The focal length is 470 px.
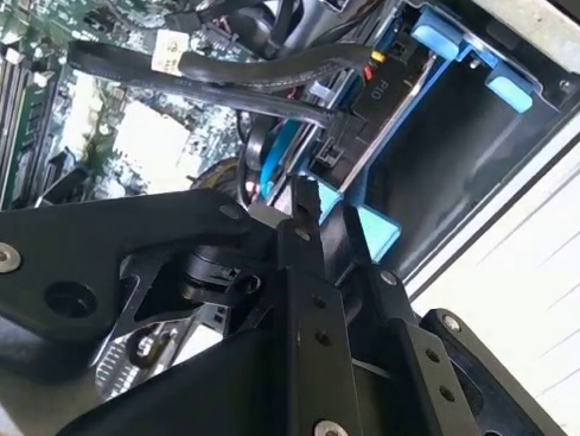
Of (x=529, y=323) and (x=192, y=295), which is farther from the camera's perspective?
(x=529, y=323)

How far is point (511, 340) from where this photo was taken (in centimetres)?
41.9

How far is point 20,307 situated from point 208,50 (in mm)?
268

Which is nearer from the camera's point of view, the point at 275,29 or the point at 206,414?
the point at 206,414

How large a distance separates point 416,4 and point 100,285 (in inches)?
5.20

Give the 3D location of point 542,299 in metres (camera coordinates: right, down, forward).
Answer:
(0.214, 0.069, 0.388)

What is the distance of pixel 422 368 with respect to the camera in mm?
83

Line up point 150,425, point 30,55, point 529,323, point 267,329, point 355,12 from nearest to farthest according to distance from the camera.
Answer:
point 150,425 < point 267,329 < point 355,12 < point 30,55 < point 529,323

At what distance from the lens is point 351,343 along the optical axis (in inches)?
4.39

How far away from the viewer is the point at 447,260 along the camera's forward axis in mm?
189

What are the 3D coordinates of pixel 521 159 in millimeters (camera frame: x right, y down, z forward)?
(85, -21, 170)

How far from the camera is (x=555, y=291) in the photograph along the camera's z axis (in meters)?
0.382

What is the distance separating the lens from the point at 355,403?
71mm

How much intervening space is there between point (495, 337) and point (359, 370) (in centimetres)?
38.4

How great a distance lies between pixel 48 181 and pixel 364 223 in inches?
10.99

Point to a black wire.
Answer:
(281,73)

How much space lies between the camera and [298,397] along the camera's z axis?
0.067 metres

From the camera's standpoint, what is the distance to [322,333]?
0.083 metres
